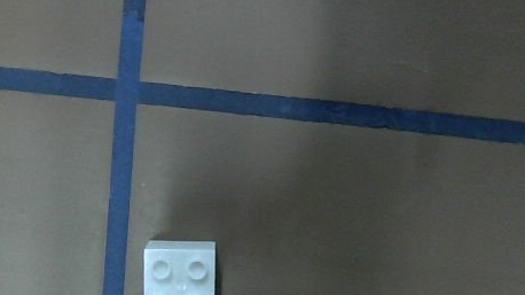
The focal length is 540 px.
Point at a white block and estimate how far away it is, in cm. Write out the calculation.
Pixel: (178, 266)
Opposite edges: (145, 280), (214, 280)
Size in pixels = 214 - 145 = 69 px
Real size ≈ 2.9 cm
Depth = focal length * real size / size in pixels = 540 * 2.9 / 69 = 22.7 cm
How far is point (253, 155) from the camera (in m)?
0.224
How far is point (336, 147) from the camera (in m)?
0.224
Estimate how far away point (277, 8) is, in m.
0.215
